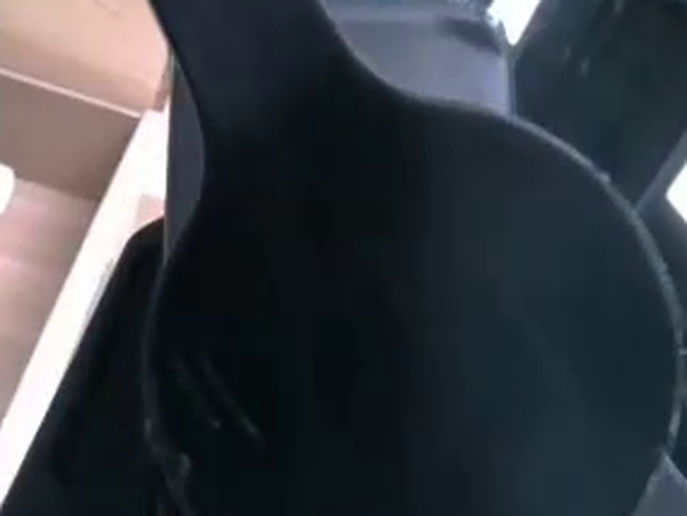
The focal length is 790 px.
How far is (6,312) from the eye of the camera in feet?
2.688

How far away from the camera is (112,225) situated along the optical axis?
788mm

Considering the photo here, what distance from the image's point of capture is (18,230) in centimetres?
93.8

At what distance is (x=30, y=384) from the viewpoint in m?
0.570

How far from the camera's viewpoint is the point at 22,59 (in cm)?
98.0

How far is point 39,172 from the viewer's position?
3.348 ft

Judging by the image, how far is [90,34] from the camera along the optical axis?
97.8 cm

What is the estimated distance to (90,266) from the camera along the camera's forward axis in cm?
71.6
